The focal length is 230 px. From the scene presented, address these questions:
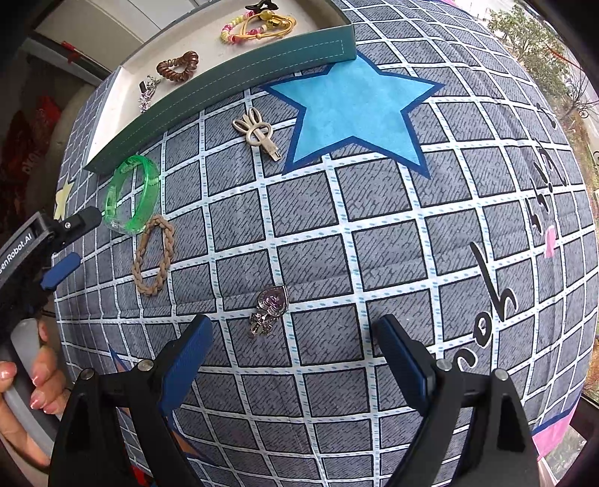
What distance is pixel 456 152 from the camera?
108mm

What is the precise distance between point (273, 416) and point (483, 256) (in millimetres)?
170

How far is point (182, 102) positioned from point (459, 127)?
208 mm

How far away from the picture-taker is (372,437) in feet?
0.37

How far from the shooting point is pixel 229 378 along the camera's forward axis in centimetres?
14.0

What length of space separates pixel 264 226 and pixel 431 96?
6.01 inches

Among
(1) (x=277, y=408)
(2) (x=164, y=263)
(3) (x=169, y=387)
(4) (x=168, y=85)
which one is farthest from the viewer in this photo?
(4) (x=168, y=85)

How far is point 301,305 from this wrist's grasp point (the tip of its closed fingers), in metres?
0.009

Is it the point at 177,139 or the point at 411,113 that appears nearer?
the point at 411,113

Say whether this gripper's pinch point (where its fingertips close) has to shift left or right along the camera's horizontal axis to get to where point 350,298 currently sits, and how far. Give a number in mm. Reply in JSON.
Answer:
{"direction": "right", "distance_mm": 30}

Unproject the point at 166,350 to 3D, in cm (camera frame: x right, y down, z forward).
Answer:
(-5.2, 3.8, 7.8)

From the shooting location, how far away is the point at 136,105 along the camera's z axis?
0.621 feet

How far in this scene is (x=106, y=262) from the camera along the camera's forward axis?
0.18 m

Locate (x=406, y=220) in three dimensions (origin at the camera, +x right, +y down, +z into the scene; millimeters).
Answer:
(63, -20, 117)

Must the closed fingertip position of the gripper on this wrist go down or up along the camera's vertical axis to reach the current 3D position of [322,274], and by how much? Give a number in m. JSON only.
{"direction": "up", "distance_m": 0.026}

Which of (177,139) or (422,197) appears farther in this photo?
(177,139)

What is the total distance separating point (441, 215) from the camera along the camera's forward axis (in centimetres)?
11.1

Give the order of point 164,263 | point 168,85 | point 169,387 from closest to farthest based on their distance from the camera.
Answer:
point 169,387 → point 164,263 → point 168,85

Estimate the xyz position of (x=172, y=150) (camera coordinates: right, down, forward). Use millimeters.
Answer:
(-105, -91, 164)

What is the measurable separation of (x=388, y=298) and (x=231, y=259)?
9.6 centimetres

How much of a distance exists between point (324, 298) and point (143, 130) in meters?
0.21

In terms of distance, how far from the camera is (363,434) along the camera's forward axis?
0.11 m

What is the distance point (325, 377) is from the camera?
0.405ft

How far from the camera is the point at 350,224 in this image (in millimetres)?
125

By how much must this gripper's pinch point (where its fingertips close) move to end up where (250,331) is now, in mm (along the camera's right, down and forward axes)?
(-28, 11, 8)

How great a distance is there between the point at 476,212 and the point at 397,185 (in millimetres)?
54

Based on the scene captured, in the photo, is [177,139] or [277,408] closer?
[277,408]
